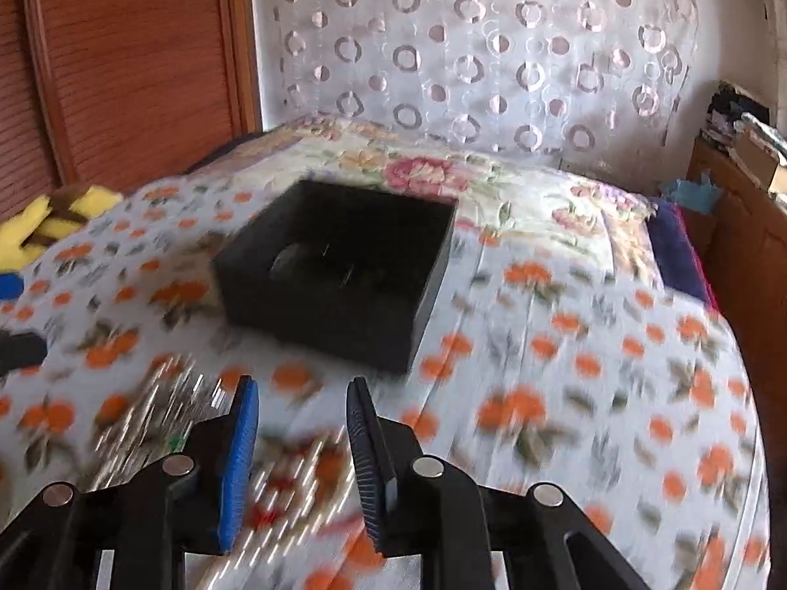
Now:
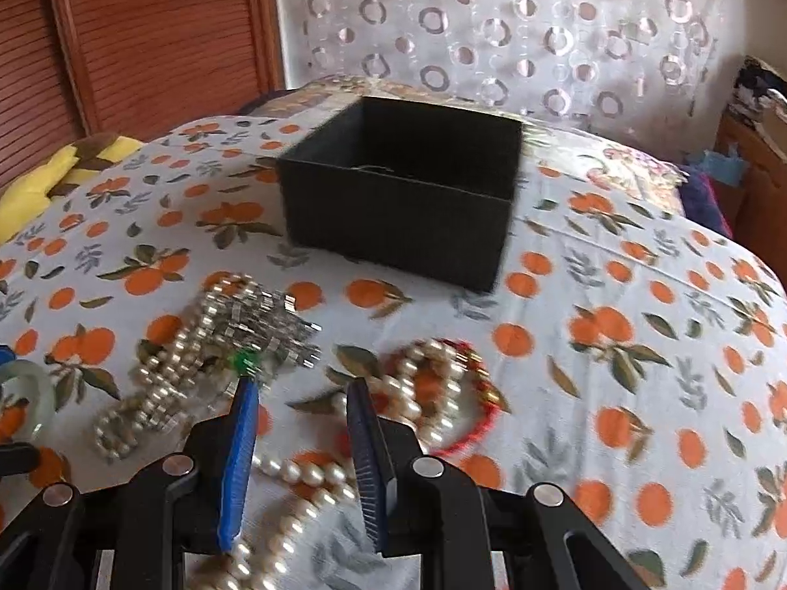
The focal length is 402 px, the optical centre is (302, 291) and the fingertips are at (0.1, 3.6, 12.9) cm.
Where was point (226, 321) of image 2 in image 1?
[164, 403]
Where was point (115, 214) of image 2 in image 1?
[78, 285]
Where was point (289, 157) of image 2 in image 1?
[222, 253]
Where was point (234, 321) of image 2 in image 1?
[170, 405]
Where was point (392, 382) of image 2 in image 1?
[299, 467]
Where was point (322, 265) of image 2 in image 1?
[253, 350]
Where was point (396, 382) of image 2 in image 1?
[299, 469]
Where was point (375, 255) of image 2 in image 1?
[302, 340]
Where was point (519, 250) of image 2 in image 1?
[440, 332]
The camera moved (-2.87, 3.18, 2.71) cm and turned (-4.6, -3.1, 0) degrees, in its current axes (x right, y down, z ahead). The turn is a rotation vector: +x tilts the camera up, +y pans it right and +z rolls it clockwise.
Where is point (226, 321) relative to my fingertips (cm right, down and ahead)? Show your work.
Match in image 1: (164, 403)
Lens distortion: too large to triangulate
Depth ≈ 18.8 cm
Right of the camera = (x - centre x) × depth / focal length = (226 - 302) × 18.8 / 402 = -3.6 cm
Down from the camera = (y - centre y) × depth / focal length = (321 - 291) × 18.8 / 402 = 1.4 cm
Offset = (right, down, depth) - fingertips = (-3.6, 1.4, 18.8) - (0.1, 3.6, 12.9) = (-3.7, -2.2, 5.9) cm
Would the fingertips close on that exact spot? no
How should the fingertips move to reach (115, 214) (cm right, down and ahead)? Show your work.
Match in image 1: (78, 285)
Lens distortion: too large to triangulate
Depth ≈ 30.3 cm
Right of the camera ≈ -15.5 cm
Down from the camera ≈ -6.3 cm
Offset = (right, down, depth) - fingertips = (-15.5, -6.3, 30.3) - (0.1, 3.6, 12.9) = (-15.6, -9.9, 17.4) cm
Would the fingertips close on that exact spot? no
